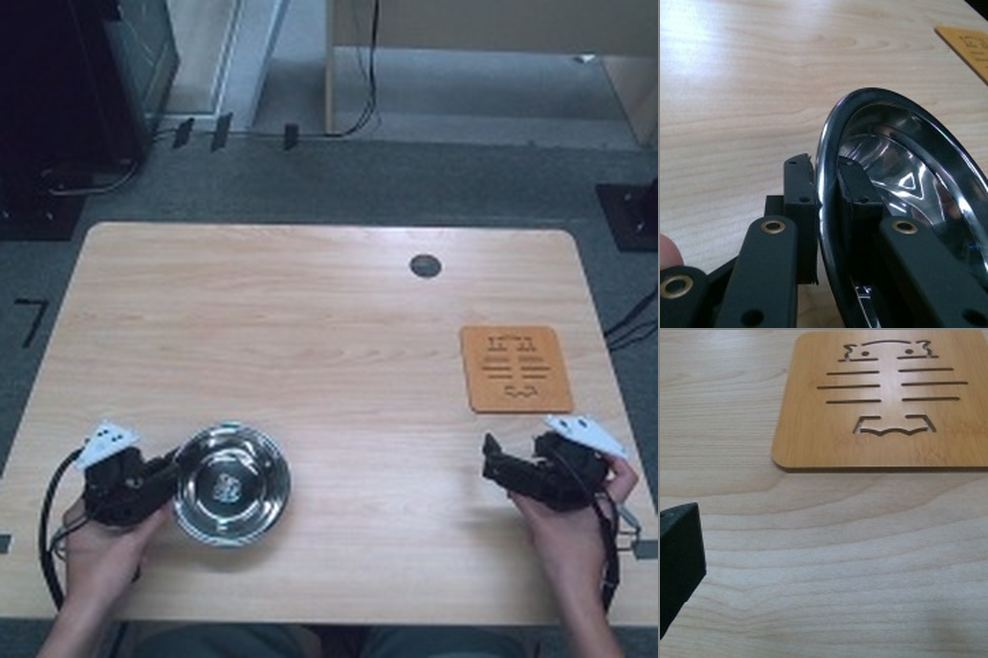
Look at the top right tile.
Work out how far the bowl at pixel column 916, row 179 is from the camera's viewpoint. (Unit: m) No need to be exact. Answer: 0.18 meters.
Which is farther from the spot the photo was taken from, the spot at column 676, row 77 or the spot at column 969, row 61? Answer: The spot at column 969, row 61.
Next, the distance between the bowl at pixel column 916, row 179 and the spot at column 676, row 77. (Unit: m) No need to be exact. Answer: 0.16 meters.
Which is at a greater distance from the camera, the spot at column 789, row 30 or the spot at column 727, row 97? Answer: The spot at column 789, row 30.
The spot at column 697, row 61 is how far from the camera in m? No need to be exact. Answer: 0.20 meters.
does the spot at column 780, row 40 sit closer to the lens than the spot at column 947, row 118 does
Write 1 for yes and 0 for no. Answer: 1
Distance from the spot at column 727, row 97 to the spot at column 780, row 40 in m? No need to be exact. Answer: 0.10 meters.
